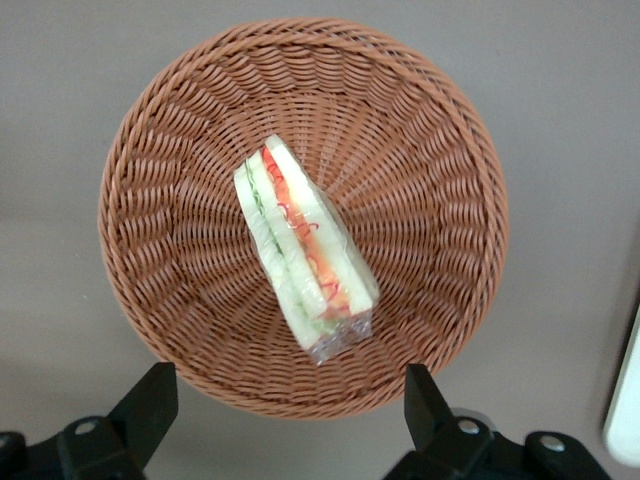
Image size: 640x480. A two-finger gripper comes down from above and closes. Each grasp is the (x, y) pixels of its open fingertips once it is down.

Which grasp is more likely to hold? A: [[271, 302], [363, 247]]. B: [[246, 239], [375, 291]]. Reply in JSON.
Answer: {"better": "A", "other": "slips"}

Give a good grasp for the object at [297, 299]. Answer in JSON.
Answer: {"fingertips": [[257, 301], [368, 227]]}

